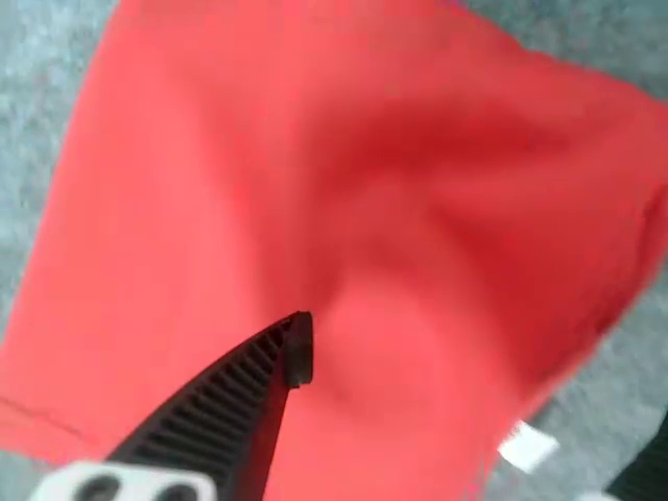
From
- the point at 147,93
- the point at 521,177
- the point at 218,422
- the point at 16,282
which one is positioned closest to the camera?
the point at 218,422

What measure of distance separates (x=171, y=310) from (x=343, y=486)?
8.2 cm

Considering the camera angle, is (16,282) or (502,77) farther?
(16,282)

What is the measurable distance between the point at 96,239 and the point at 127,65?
5.8 centimetres

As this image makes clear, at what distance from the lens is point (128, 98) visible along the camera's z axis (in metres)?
0.148

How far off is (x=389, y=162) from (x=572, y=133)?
4.7 cm

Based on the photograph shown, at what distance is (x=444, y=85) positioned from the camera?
13.0 centimetres

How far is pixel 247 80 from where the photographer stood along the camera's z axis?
141mm

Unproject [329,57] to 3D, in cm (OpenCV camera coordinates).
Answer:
(-0.4, -5.5, 13.5)

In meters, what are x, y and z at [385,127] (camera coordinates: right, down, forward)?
(0.012, -0.034, 0.130)

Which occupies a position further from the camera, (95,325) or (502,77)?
(95,325)

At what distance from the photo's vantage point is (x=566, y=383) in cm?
14.4

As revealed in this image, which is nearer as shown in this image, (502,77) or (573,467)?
(502,77)

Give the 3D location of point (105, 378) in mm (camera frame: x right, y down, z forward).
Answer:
(-82, 44, 162)

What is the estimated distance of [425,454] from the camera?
5.83 inches

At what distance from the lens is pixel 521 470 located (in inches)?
6.05

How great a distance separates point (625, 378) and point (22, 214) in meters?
0.207

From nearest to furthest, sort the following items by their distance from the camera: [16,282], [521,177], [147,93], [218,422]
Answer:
[218,422] < [521,177] < [147,93] < [16,282]

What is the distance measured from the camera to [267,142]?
137 millimetres

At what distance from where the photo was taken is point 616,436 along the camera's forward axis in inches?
5.66

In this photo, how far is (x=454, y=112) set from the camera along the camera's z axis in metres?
0.126

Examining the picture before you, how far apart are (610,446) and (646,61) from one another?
0.111 m

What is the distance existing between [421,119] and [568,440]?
0.357 feet
